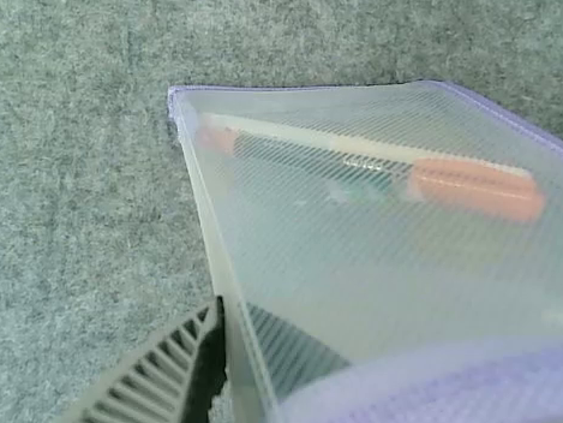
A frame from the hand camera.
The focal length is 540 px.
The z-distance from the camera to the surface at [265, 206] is 21 cm.
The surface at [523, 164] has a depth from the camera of 24 cm.
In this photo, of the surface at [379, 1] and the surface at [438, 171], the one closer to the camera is the surface at [438, 171].
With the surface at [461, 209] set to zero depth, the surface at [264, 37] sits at 4 cm.
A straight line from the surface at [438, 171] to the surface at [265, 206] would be 8 cm long.
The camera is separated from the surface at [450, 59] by 27 cm.
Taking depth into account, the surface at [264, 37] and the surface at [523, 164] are 13 cm apart.
